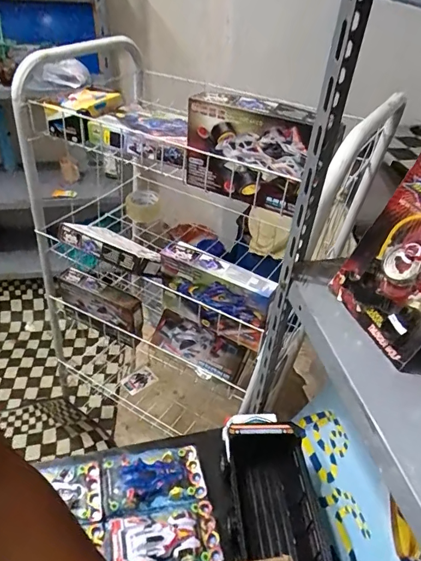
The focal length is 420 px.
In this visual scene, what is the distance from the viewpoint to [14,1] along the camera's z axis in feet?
6.02

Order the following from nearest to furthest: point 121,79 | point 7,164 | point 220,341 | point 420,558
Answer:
point 420,558 < point 220,341 < point 121,79 < point 7,164

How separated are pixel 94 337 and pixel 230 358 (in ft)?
3.95

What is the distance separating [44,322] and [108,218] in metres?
1.06

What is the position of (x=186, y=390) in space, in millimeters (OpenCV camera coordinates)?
(-100, 465, 1785)

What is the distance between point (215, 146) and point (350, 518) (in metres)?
0.65

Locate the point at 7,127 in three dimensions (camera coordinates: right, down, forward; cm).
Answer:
(-89.7, -68.0, 187.8)

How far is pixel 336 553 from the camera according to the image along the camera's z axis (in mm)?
706

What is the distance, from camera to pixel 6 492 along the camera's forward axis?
0.39 meters

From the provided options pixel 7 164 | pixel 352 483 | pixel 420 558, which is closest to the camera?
pixel 420 558

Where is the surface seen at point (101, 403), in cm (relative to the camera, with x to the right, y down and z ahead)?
(-45.7, 51.9, 178.1)

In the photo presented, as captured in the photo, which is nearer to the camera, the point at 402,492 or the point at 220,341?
the point at 402,492

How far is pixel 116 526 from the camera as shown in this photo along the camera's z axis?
0.64 m

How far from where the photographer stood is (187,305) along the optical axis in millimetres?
854

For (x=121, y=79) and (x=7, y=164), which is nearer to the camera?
(x=121, y=79)

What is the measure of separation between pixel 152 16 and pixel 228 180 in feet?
6.13

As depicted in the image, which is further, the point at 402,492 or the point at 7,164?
the point at 7,164

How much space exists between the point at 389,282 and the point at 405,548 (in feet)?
1.41

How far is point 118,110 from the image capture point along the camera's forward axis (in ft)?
2.91

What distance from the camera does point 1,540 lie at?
0.39m

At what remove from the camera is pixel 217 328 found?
2.751ft

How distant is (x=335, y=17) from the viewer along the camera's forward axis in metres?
0.43

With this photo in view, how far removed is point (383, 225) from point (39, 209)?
0.75 metres
